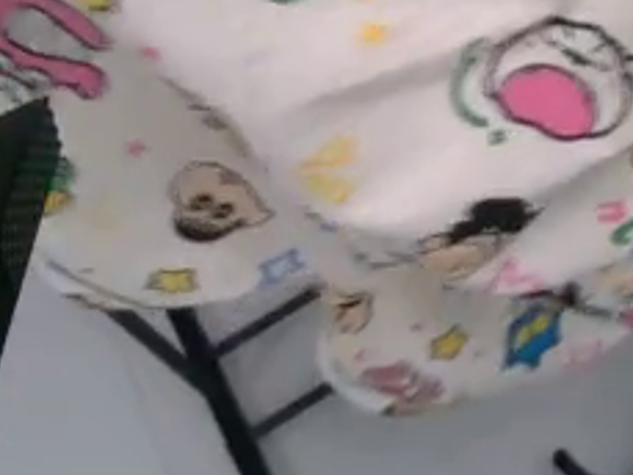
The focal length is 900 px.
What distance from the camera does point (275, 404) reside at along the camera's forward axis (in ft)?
4.258

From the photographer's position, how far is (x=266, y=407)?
1.298 metres

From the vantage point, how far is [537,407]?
119.3 centimetres

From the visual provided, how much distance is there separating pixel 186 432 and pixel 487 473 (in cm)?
43.0

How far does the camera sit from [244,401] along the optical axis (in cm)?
131.0

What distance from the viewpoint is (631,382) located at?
1.179 m

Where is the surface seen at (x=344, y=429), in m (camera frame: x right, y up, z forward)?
(0.039, -0.260, 1.251)

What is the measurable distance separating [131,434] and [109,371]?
11.3 centimetres

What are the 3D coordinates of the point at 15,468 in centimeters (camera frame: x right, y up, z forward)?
(-44.5, -33.9, 136.4)

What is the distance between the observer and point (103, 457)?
1336mm

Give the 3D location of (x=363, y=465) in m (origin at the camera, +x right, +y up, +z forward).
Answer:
(0.064, -0.301, 1.224)

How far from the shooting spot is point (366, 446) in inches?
48.61

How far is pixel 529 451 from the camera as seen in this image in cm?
117.3

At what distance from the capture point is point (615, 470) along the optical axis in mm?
1134
